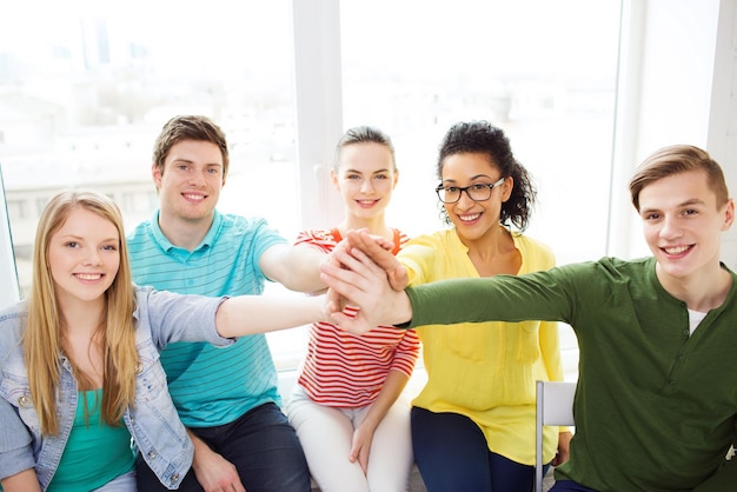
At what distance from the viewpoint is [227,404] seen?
169 centimetres

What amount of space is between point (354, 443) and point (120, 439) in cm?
59

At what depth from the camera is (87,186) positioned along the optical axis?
2.11 metres

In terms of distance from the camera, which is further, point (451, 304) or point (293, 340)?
point (293, 340)

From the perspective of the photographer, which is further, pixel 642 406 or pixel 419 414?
pixel 419 414

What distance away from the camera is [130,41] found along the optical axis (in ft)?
6.62

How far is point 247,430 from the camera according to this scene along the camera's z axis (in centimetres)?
166

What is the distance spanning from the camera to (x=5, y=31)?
1.95 metres

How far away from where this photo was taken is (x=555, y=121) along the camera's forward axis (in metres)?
2.42

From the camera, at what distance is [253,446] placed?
1.61 meters

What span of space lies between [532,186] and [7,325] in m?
1.48

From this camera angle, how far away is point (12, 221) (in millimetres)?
2072

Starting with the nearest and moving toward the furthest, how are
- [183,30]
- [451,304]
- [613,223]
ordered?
[451,304] < [183,30] < [613,223]

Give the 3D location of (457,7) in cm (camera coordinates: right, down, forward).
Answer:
(33, -88, 222)

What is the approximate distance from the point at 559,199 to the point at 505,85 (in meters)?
0.53

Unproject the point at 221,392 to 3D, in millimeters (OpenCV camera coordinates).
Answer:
(-408, 408, 1687)

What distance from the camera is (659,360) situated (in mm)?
1345

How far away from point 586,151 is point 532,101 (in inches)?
12.6

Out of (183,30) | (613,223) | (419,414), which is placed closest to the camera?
(419,414)

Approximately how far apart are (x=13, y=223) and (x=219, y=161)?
2.91 ft

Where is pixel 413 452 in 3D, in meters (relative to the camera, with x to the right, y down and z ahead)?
(0.12, 0.56, 1.65)

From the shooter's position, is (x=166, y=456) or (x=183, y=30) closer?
(x=166, y=456)

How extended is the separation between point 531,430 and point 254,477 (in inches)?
29.2
